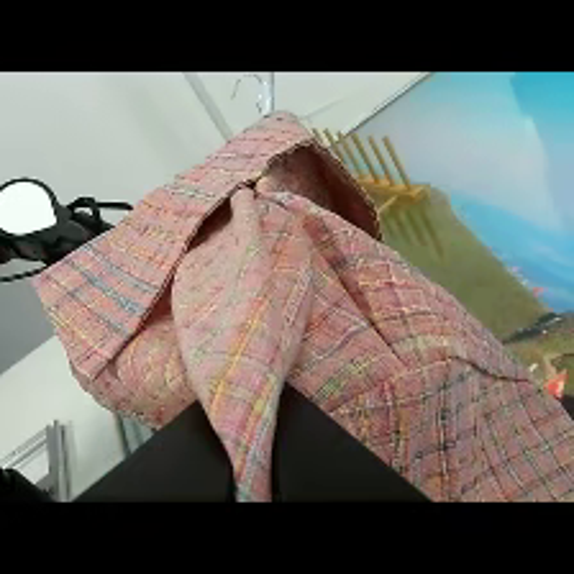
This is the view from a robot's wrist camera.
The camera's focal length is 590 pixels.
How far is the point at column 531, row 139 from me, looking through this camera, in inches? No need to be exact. 31 inches.
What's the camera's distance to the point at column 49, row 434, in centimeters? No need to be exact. 86 centimeters.
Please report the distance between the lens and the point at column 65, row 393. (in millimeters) 949 millimeters.
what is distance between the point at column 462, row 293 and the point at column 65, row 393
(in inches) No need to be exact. 25 inches.
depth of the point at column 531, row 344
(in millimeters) 522 millimeters.
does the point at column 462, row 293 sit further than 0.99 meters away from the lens No.
